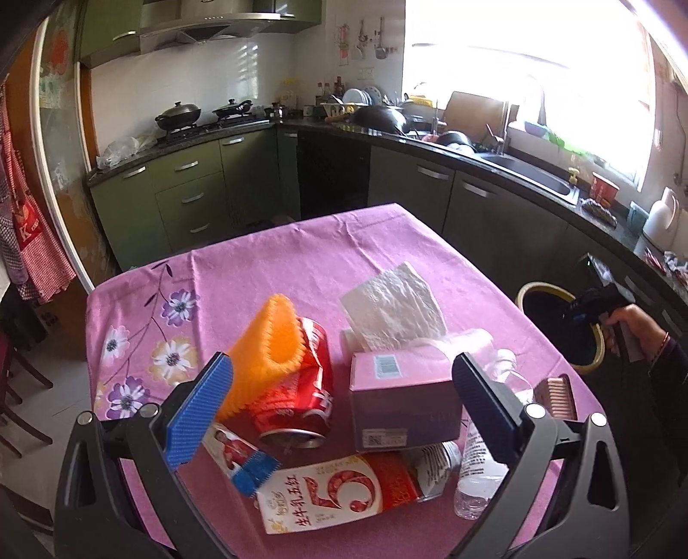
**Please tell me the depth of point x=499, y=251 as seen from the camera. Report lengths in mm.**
Roughly 747 mm

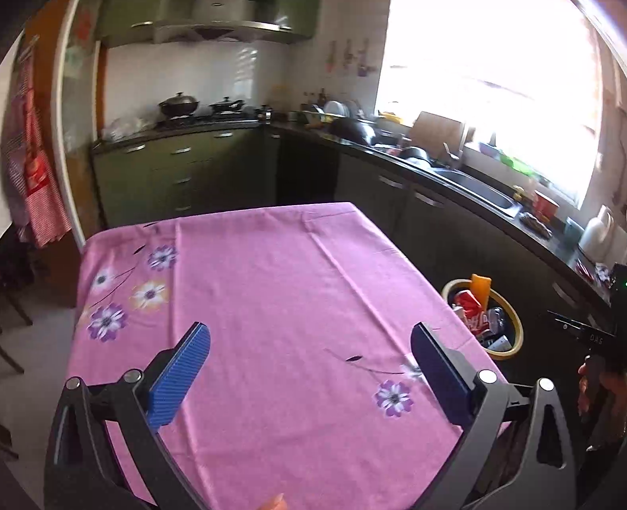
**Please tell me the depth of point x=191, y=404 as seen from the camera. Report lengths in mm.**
Roughly 196 mm

